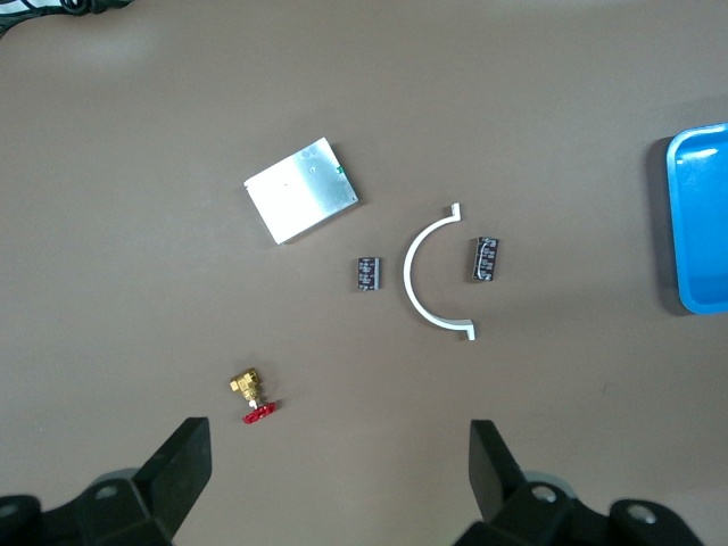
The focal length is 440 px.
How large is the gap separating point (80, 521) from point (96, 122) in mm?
704

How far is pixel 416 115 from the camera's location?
2.097ft

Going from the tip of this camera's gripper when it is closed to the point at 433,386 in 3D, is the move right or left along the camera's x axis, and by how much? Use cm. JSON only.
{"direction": "right", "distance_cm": 11.2}

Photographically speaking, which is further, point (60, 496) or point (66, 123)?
point (60, 496)

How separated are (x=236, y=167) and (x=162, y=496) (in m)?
0.59

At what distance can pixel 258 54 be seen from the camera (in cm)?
63.4

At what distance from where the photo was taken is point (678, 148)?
0.63 meters

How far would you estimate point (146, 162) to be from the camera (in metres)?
0.65

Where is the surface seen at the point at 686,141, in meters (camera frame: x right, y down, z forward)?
(0.447, -0.191, 0.613)

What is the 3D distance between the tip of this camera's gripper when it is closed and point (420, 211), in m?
0.52

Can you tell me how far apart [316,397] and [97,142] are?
1.653ft

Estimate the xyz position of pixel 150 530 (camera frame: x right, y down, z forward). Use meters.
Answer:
(-0.042, 0.049, 0.085)

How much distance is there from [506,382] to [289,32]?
0.61 metres

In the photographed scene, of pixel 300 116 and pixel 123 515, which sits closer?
pixel 123 515

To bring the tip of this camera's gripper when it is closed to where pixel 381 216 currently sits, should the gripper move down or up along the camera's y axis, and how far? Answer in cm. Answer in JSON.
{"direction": "up", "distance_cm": 15.3}

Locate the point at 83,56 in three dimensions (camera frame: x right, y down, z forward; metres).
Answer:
(-0.414, -0.323, 0.638)

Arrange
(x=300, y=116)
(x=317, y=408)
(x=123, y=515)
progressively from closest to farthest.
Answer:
1. (x=123, y=515)
2. (x=300, y=116)
3. (x=317, y=408)

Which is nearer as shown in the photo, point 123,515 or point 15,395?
point 123,515

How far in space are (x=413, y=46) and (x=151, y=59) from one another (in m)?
0.38

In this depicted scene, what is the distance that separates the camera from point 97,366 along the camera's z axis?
681mm

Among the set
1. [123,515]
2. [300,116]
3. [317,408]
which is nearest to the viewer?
[123,515]

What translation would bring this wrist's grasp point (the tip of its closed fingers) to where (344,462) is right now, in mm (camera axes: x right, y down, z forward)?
(-27, 228, 527)

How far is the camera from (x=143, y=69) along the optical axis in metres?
0.64

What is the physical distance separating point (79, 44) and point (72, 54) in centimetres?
1.7

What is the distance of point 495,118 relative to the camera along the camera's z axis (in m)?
0.64

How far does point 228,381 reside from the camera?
2.234 feet

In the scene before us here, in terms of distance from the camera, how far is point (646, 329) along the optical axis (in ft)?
2.18
